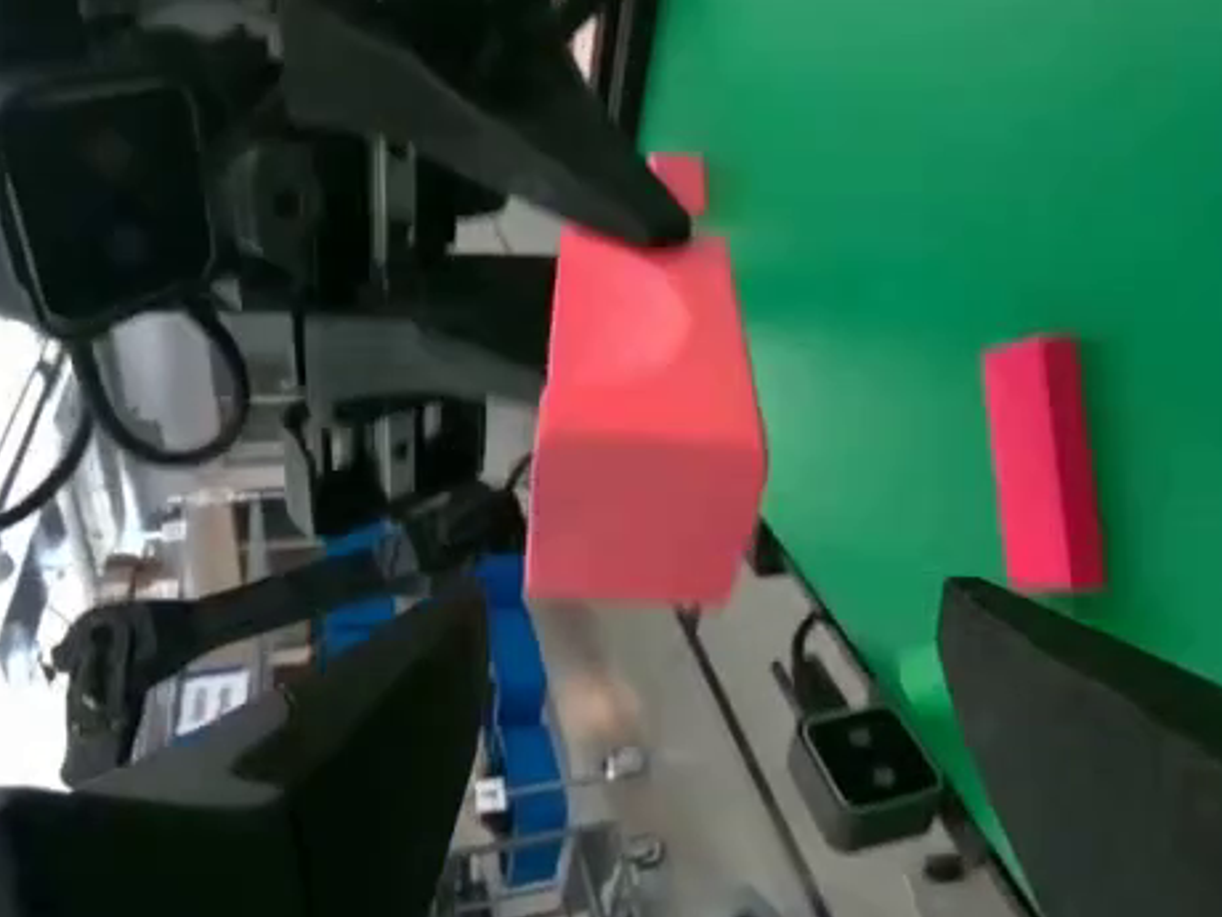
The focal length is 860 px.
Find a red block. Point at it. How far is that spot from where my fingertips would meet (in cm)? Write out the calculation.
Where the fingertips would meet: pixel (710, 612), depth: about 10.9 cm
Red block: pixel (1034, 397), depth: about 25.5 cm
Ahead = object depth - fingertip depth = 25.5 - 10.9 = 14.6 cm
Right of the fingertips: about 11.1 cm
Down from the fingertips: about -3.9 cm
Straight-line distance = sqrt(ahead^2 + right^2 + down^2) = sqrt(14.6^2 + 11.1^2 + (-3.9)^2) = 18.8 cm
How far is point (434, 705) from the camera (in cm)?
8.4
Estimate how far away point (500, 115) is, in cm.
15.1
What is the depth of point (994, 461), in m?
0.269
